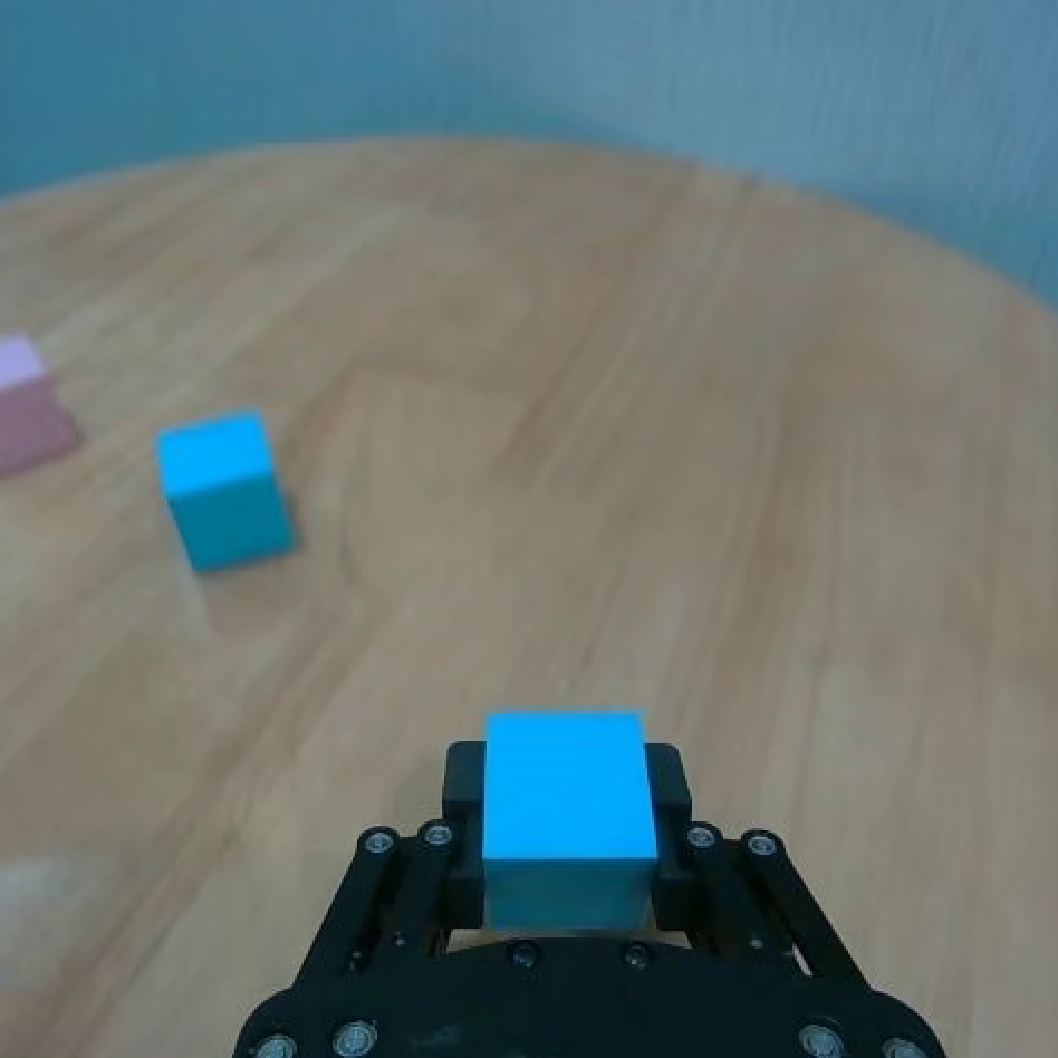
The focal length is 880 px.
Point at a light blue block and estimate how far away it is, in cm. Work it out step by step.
Position in the image: (572, 842)
Edge pixels: (485, 820), (652, 820)
Apparent size = 652 − 485 = 167 px
Actual size ≈ 2.7 cm
Distance from the camera = focal length × actual size ÷ apparent size = 880 × 2.7 ÷ 167 = 14.2 cm
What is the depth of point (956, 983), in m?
0.168
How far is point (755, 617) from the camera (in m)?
0.237
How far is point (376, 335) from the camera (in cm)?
35.0
